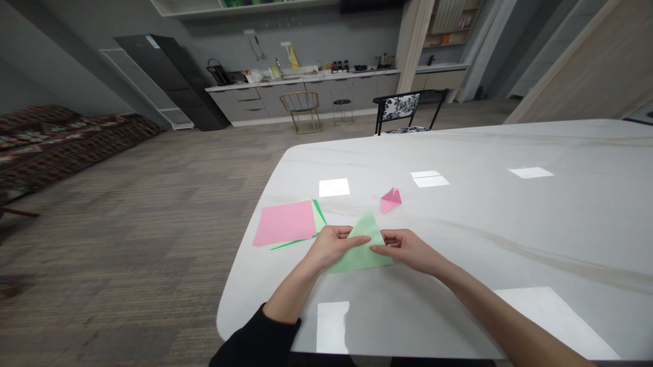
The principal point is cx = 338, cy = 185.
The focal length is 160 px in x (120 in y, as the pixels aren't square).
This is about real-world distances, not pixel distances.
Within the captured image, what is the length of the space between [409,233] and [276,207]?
369 mm

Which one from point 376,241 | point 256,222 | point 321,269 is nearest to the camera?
point 321,269

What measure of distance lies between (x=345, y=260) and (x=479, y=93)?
506.6 cm

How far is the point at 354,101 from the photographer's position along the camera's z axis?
293.7 centimetres

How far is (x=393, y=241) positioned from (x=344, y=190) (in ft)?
0.825

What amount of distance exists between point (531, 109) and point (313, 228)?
2.996 m

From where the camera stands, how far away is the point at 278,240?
1.302 feet

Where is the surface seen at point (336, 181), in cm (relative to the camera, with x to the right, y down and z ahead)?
(-0.7, -1.7, 55.6)

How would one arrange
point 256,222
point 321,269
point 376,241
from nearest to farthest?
1. point 321,269
2. point 376,241
3. point 256,222

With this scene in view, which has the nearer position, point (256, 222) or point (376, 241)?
point (376, 241)

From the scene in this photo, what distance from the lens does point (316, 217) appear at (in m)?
0.441

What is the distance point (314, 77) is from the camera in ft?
8.888

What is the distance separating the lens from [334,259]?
0.268 meters

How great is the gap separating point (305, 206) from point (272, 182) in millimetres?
187

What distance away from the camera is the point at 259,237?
1.346ft

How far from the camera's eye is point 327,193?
0.513 metres

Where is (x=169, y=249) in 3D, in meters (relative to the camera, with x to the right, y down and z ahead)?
(-1.256, 0.633, 1.198)

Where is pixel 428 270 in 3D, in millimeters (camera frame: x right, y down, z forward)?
(134, 168, 242)

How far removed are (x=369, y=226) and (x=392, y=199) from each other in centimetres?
17.8

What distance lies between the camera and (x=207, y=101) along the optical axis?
2.787m

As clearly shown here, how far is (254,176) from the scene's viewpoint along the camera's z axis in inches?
68.65

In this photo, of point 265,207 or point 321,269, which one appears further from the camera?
point 265,207
